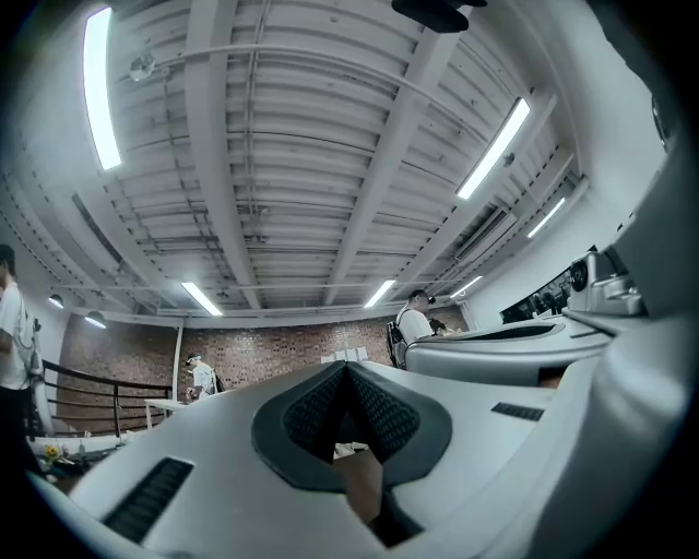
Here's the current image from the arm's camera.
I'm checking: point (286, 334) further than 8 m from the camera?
no
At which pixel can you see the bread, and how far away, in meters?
I can't tell, because I don't see any bread.
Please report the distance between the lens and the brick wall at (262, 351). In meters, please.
3.22 m
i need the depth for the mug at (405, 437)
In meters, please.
I can't tell, because I don't see any mug.
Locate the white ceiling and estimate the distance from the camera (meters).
(294, 164), 1.44 m
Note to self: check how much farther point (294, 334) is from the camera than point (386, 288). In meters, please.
0.74 m
